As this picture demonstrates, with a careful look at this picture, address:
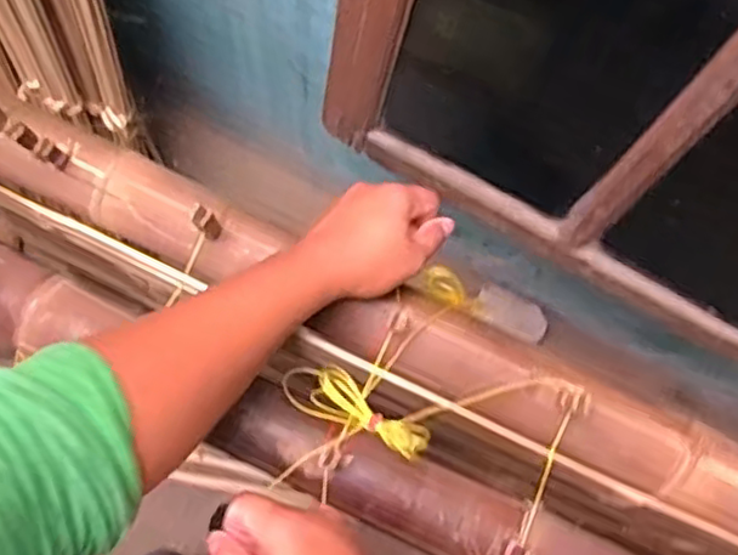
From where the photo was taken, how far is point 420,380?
23.70 inches

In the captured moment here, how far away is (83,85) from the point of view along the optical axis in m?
1.038

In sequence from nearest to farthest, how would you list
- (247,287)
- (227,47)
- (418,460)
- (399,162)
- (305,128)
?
1. (247,287)
2. (418,460)
3. (399,162)
4. (227,47)
5. (305,128)

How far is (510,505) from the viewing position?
0.576 meters

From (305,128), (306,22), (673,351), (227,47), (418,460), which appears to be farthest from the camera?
(673,351)

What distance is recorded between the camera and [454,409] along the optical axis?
1.870ft

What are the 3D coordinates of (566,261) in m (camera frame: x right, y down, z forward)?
(0.209, -0.016, 0.864)

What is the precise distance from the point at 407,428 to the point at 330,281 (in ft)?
0.401

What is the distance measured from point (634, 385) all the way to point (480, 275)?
402 millimetres

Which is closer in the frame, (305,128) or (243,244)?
(243,244)

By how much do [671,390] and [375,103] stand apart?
1041 millimetres

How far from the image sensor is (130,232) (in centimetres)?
63.6

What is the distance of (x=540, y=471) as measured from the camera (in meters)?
0.571

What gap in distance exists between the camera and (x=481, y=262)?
1447mm

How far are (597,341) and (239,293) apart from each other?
1.098m

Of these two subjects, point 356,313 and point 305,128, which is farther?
point 305,128

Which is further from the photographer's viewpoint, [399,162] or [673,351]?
[673,351]

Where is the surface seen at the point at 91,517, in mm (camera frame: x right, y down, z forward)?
(-134, 116, 360)

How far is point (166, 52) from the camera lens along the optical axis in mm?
1319

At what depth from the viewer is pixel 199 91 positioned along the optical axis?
140.2 centimetres

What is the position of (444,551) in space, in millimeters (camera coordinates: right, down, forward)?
(56, 204, 577)

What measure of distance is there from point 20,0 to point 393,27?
0.515 metres

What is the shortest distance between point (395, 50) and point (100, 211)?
0.993ft
